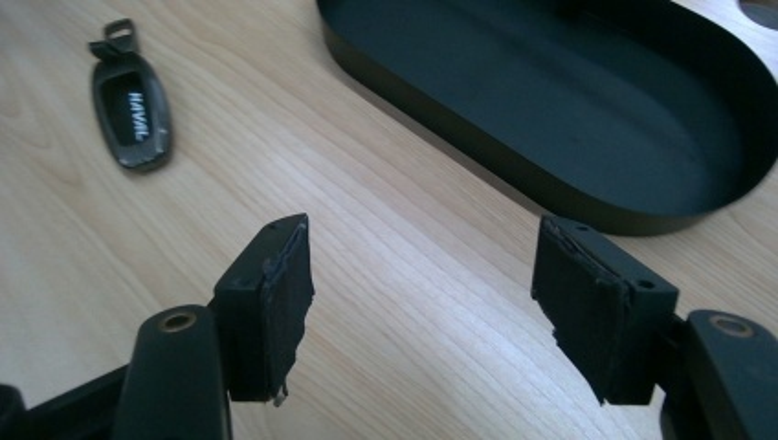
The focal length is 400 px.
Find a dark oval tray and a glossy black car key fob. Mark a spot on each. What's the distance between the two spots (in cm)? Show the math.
Dark oval tray: pixel (604, 98), depth ≈ 25.3 cm
Glossy black car key fob: pixel (127, 94), depth ≈ 24.5 cm
Offset across the image ≈ 30.0 cm
Depth offset = 25.3 - 24.5 = 0.8 cm
Distance = √(offset across the image² + depth offset²) = √(30.0² + 0.8²) = 30.0 cm
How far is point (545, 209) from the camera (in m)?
0.223
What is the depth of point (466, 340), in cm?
19.6
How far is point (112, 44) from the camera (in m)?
0.260
